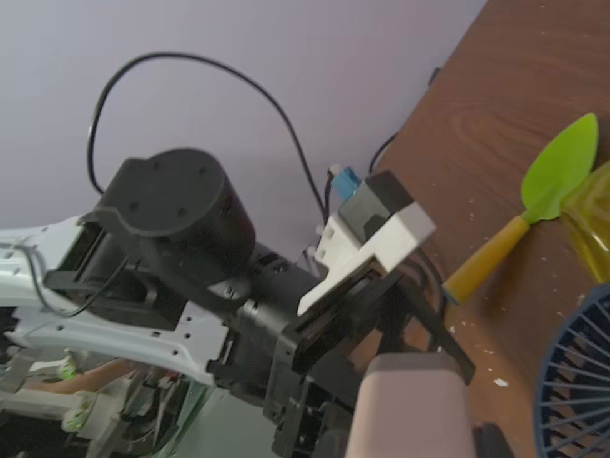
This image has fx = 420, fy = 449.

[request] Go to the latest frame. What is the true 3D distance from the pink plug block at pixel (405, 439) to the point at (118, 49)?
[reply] 64.3 centimetres
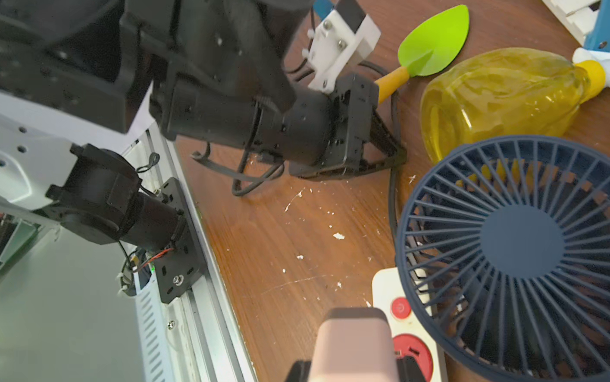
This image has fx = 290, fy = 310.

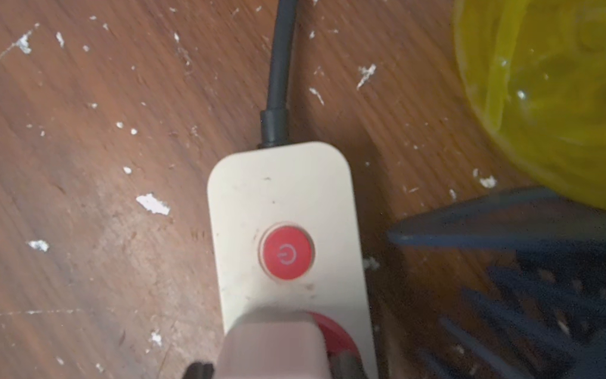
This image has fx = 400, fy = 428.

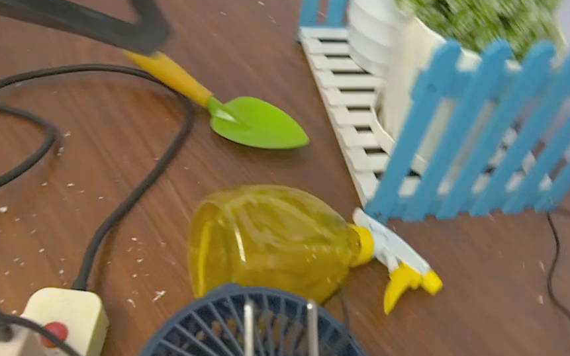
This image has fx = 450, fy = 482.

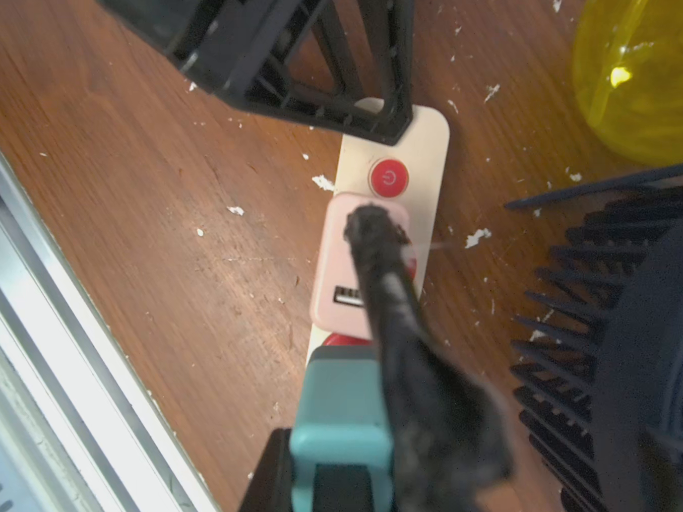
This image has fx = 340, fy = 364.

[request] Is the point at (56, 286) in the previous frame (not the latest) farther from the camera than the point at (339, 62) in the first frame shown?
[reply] no
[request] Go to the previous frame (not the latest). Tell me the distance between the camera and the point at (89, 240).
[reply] 35.2 centimetres
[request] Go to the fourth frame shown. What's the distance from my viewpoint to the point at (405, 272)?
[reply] 35.0 centimetres
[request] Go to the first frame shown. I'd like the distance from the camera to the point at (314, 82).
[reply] 65.6 centimetres
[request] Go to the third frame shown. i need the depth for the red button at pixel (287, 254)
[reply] 11.0 centimetres
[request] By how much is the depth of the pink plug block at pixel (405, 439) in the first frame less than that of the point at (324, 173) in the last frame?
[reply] 10.1 centimetres
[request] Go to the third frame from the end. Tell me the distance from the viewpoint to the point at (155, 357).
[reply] 14.3 centimetres
